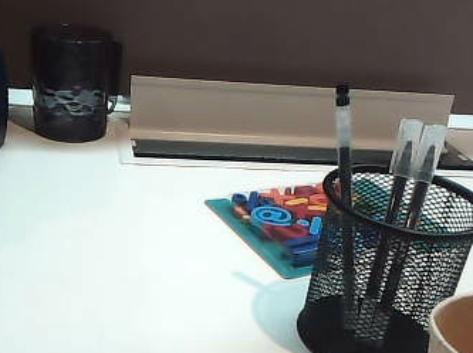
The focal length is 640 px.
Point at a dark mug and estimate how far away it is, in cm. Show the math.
Location: (75, 57)
Opposite edges: (76, 26), (76, 141)
Apparent size = 141 − 26 = 115 px
True size ≈ 11.4 cm
Depth = focal length × true size / apparent size = 640 × 11.4 / 115 = 63.4 cm
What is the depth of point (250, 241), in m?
0.491
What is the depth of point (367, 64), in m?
0.739
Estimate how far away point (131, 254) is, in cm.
46.2
